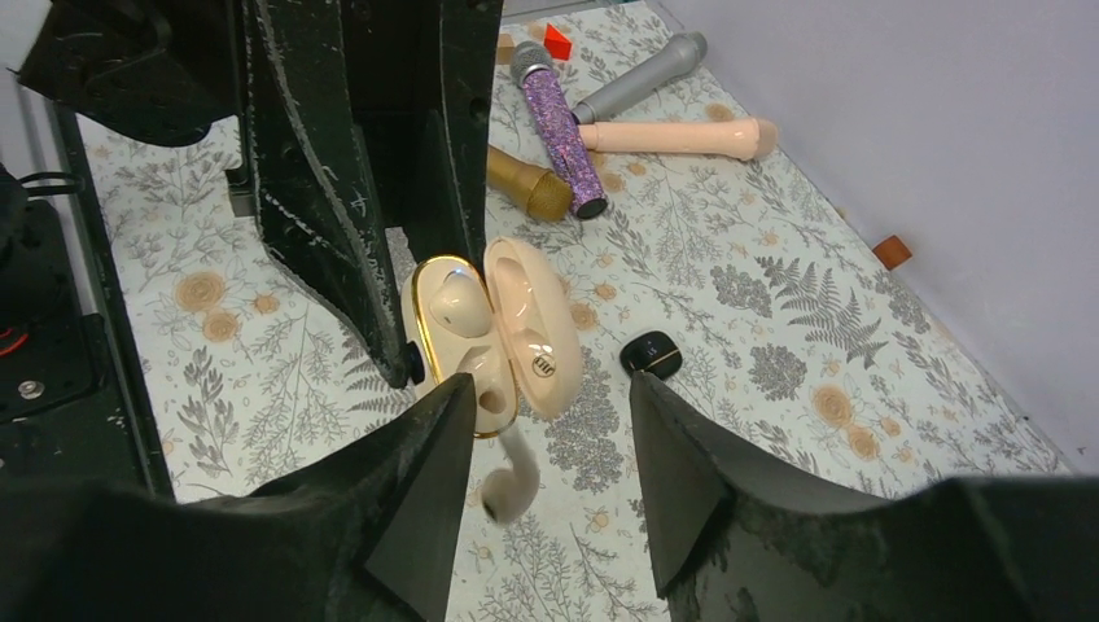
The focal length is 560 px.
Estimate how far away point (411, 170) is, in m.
0.202
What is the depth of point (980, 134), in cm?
51.3
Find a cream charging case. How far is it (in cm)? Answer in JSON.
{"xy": [524, 359], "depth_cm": 15.5}
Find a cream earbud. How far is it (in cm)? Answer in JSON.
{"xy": [459, 303], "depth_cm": 15.2}
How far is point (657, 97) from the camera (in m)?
0.699
